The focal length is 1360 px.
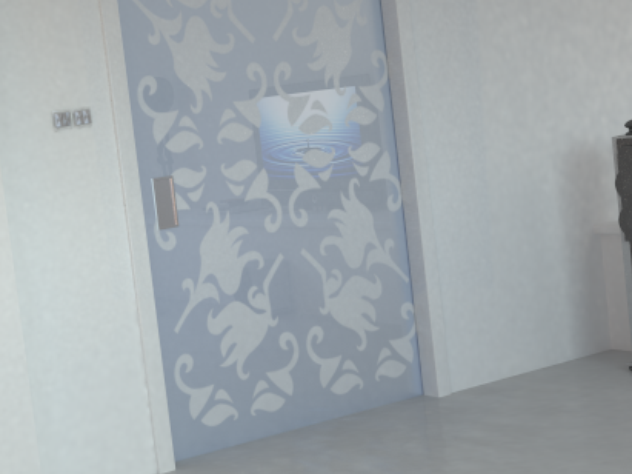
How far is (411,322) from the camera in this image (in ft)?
21.5

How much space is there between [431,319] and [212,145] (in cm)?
138

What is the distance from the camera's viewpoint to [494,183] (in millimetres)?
6711

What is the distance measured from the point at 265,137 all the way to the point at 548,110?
1636 millimetres

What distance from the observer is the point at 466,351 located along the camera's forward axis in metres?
6.63

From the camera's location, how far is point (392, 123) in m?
6.46

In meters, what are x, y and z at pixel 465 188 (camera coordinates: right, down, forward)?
(0.70, -0.23, 6.60)

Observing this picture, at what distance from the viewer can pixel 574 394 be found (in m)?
6.30

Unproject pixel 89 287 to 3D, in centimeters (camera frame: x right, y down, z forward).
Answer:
(-91, 20, 544)

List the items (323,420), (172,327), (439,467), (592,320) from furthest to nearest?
(592,320)
(323,420)
(172,327)
(439,467)

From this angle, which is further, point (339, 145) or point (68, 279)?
point (339, 145)

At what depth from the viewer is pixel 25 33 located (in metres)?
5.25

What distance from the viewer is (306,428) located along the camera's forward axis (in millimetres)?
6155

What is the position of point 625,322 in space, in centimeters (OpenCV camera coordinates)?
(155, 43, 710)

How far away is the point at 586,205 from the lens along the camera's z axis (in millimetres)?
7080

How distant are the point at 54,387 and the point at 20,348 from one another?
0.36 m

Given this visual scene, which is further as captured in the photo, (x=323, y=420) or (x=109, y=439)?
(x=323, y=420)

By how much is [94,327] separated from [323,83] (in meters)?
1.60

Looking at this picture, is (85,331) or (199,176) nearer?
(85,331)

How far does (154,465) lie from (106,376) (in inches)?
17.5

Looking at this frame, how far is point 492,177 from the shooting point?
6.71m

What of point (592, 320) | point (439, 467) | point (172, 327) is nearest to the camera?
point (439, 467)

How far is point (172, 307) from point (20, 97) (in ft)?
3.72
